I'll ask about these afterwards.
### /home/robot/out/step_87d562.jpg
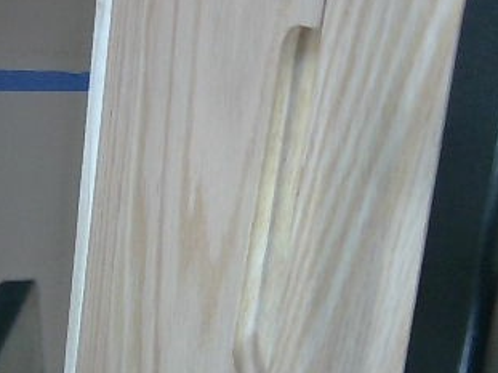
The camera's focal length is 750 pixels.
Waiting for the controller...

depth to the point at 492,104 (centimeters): 13.2
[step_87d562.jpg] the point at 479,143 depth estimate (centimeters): 13.4
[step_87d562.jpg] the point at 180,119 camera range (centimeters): 28.0
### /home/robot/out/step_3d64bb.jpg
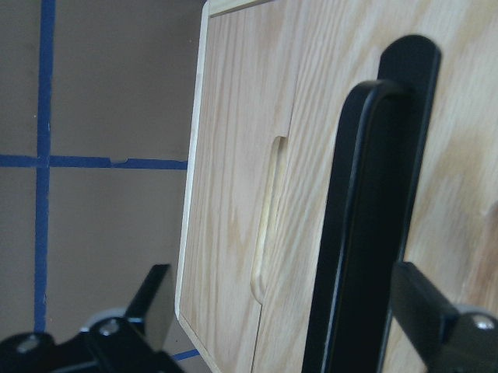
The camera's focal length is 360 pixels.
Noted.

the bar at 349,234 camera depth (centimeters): 15.1
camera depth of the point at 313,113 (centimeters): 21.5
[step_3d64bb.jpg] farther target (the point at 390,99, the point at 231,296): point at 231,296
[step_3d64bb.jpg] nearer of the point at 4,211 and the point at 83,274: point at 4,211
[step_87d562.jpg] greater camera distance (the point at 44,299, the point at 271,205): point at 44,299
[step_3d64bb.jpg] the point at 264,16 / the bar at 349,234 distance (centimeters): 18.0
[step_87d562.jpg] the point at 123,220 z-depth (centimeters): 32.7
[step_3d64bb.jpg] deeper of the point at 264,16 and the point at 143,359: point at 264,16
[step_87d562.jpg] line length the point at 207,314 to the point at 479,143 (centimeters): 15.8
